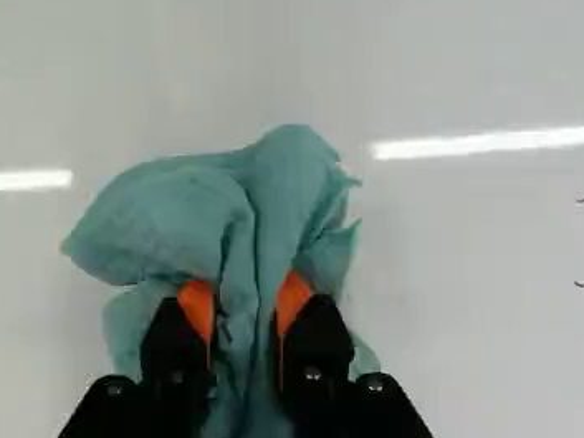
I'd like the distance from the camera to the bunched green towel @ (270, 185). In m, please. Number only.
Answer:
0.163
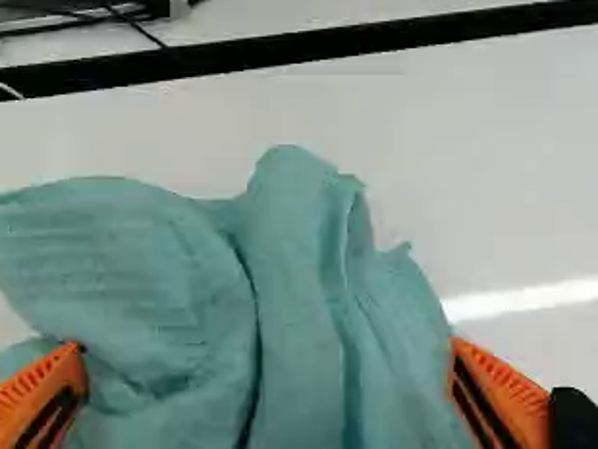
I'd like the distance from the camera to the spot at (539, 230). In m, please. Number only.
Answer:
0.250
